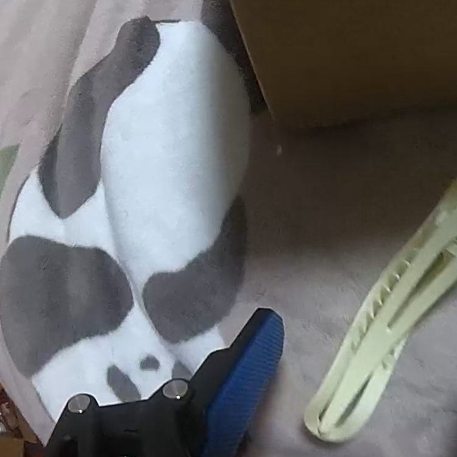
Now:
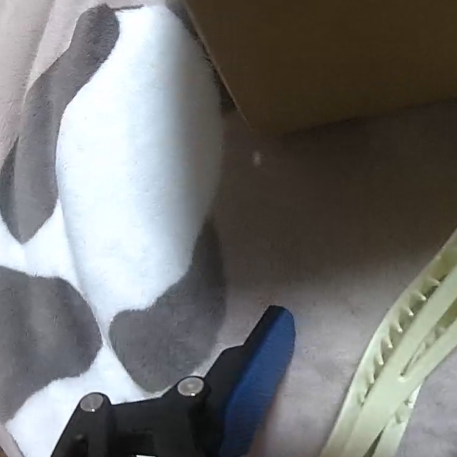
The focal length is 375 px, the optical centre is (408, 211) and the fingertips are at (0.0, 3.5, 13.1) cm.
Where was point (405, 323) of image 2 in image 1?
[393, 284]
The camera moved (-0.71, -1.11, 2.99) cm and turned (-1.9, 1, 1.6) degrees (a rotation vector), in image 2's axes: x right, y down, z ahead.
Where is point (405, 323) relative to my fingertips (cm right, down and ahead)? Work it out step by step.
Match in image 1: (393, 284)
Lens distortion: small
Without the rotation = (393, 284) rotated by (1.9, -1, -1.6) degrees = (388, 272)
Disparity in y = 272 − 323 = -51 px
Pixels from centre = 272 − 211 = 61 px
Depth = (focal length × move down − pixels from centre × move ahead) / disparity = (375 × (-1.11) − 61 × 2.99) / (-51) = (-416.25 − 182.39) / (-51) = -598.64 / (-51) = 11.7 cm
Right of the camera = (x − centre x) × depth / focal length = (405 − 408) × 11.7 / 375 = -0.1 cm
Down from the camera = (y − centre y) × depth / focal length = (323 − 211) × 11.7 / 375 = 3.5 cm
From the fingertips = (right, down, depth) − fingertips = (-0.1, 3.5, 11.7) − (0.0, 3.5, 13.1) = (-0.1, 0.0, -1.4) cm
Between the fingers? yes
